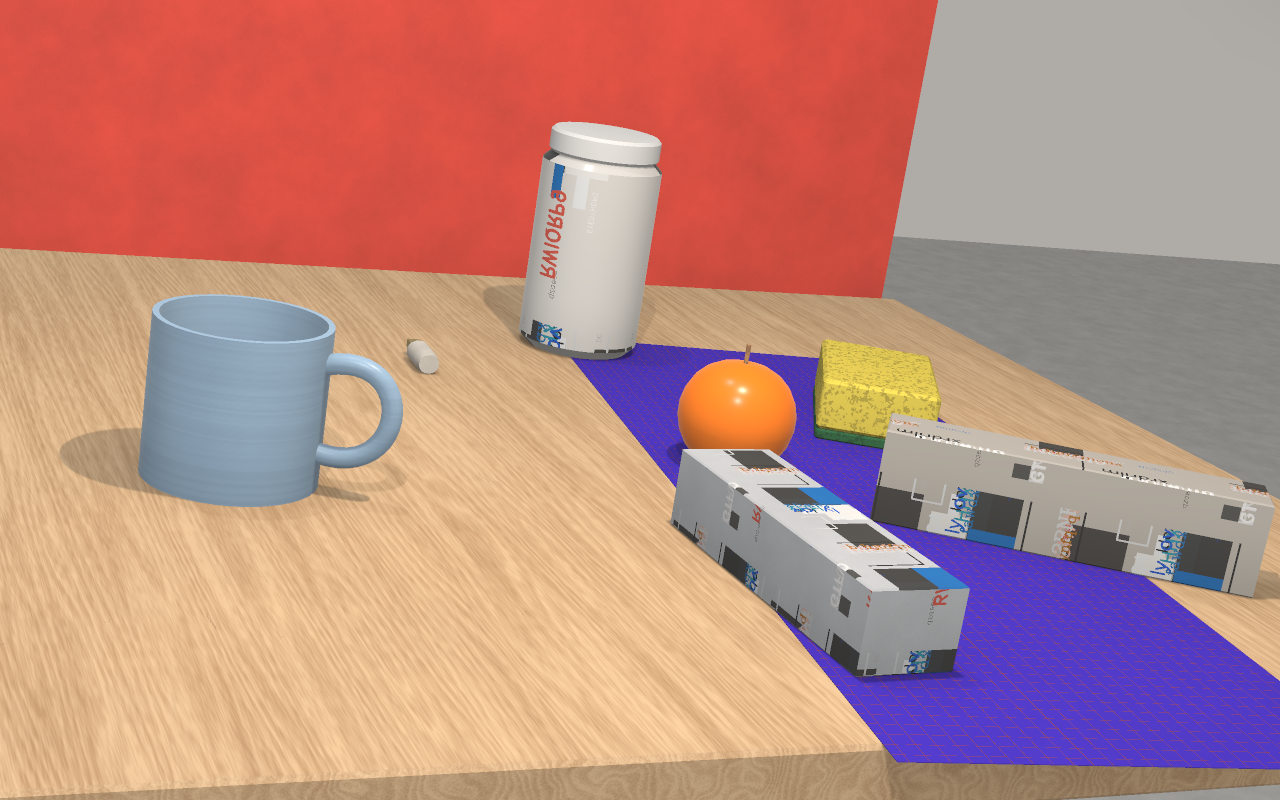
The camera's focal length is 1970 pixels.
Which of the sponge at pixel (x=869, y=392) and the mug at pixel (x=248, y=401) is the camera farther from? sponge
Pick the nearer of the box at pixel (x=820, y=562) and pixel (x=1101, y=487). box at pixel (x=820, y=562)
depth from camera for pixel (x=495, y=169)
Use m. Leave out the unit. 1.431
The sponge at pixel (x=869, y=392) to the mug at pixel (x=248, y=401), how far in m? Leave out the unit. 0.396
How far away does pixel (x=245, y=412) sit from the point where this was shot in m? Leave out the unit. 0.872
please estimate depth for pixel (x=658, y=393)
Use m. Leave out the unit. 1.176
What's the depth of pixel (x=380, y=371) in this frame in m? Leave out the unit. 0.897
Find the distance between pixel (x=530, y=315) and the camera. Use m. Leave out the unit. 1.231
